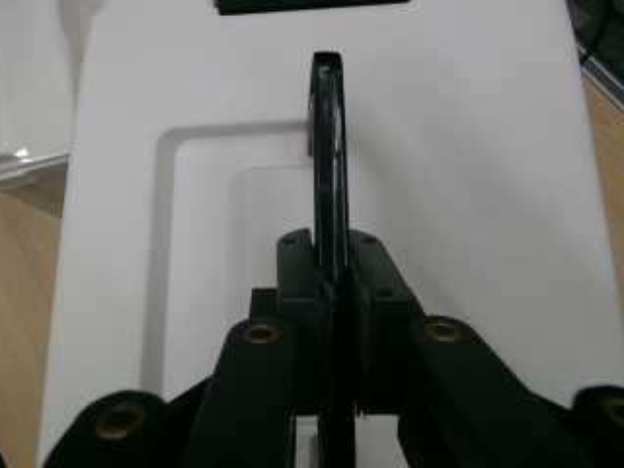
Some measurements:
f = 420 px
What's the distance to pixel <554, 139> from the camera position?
17.3 cm
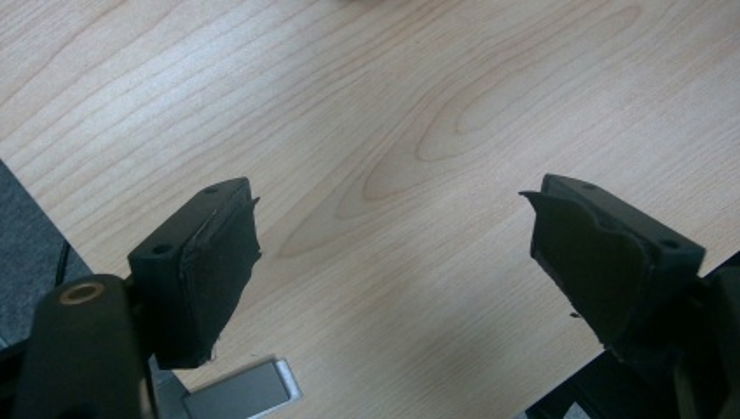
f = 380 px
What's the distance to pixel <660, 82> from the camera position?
18.1 cm
